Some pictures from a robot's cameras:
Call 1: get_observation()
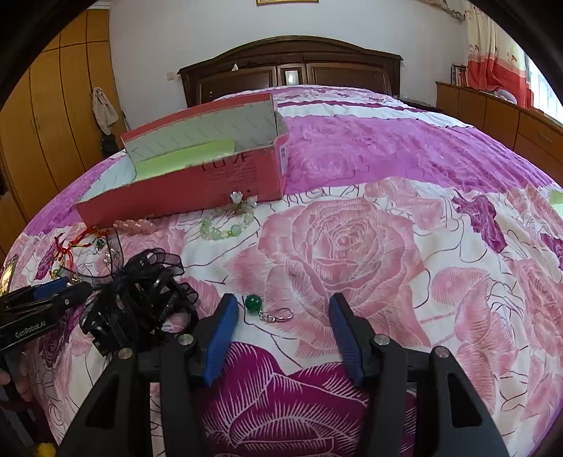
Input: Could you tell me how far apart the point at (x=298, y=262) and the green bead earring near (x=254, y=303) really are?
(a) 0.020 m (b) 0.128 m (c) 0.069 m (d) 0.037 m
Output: d
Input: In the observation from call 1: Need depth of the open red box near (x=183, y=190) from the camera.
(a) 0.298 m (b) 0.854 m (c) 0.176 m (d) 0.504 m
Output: c
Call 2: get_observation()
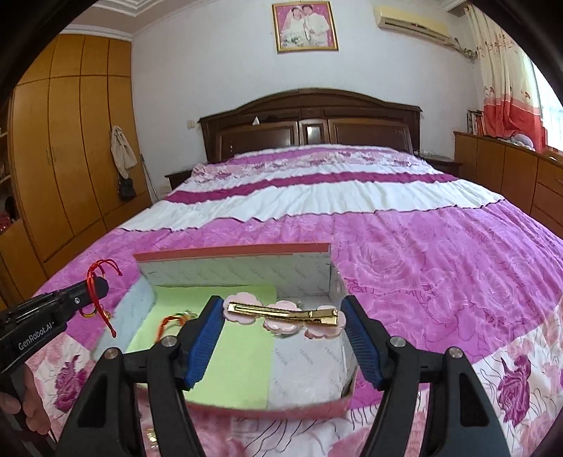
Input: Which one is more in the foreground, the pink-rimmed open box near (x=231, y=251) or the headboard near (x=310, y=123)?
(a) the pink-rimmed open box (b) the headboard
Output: a
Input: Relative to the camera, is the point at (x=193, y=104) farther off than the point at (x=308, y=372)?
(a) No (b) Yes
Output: b
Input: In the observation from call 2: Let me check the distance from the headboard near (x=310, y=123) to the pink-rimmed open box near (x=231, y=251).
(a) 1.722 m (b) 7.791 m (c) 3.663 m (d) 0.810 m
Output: a
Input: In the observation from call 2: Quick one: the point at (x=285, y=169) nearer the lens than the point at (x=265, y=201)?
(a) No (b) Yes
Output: a
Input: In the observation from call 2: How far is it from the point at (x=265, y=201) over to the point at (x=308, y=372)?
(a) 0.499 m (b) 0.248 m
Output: a
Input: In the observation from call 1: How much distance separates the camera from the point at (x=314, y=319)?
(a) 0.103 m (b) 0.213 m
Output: a
